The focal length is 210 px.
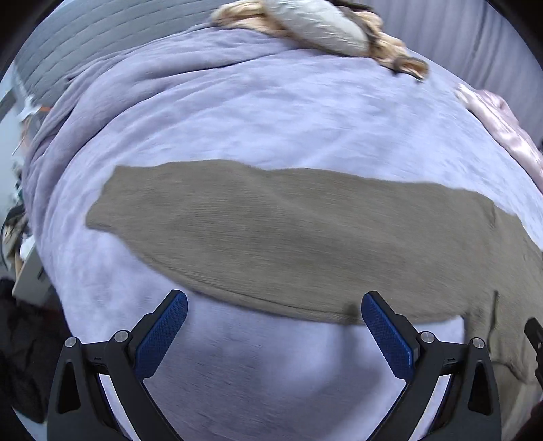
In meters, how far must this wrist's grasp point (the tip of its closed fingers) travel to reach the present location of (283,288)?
0.007

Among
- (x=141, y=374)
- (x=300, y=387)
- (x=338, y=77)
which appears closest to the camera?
(x=141, y=374)

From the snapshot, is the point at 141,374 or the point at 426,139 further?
the point at 426,139

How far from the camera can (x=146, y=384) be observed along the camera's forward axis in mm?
97

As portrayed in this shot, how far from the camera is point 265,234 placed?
146mm

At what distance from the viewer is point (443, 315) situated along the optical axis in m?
0.119

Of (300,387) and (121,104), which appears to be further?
(121,104)

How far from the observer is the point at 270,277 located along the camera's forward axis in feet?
0.439

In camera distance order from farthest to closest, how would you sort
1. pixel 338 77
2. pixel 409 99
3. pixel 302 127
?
1. pixel 338 77
2. pixel 409 99
3. pixel 302 127

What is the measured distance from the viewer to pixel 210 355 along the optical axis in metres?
0.112

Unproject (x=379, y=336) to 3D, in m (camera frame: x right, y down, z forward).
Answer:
(0.051, 0.050, 0.082)

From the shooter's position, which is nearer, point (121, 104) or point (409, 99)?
point (121, 104)

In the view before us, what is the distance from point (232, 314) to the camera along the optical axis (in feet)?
0.413

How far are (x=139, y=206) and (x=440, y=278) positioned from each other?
0.270 meters

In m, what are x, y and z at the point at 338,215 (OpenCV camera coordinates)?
(0.051, -0.013, 0.158)

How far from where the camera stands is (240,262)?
0.138 m

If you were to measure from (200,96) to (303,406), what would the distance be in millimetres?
363

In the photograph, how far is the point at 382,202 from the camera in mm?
167

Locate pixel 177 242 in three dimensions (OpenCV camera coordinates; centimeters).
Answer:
(-7.1, 0.7, 14.5)

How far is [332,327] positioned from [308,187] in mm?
110

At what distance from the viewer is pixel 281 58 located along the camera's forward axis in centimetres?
39.1

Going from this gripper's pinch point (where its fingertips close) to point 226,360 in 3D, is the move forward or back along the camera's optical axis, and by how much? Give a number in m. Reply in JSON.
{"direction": "back", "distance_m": 0.019}

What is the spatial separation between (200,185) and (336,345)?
6.30 inches

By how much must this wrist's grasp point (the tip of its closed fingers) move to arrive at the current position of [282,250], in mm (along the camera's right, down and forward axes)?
(6, -23, 11)

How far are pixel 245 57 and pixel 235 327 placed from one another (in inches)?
22.04

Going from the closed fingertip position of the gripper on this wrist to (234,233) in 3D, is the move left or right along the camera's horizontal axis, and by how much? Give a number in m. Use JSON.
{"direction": "left", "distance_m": 0.027}

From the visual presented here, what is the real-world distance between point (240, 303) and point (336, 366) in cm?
7.4
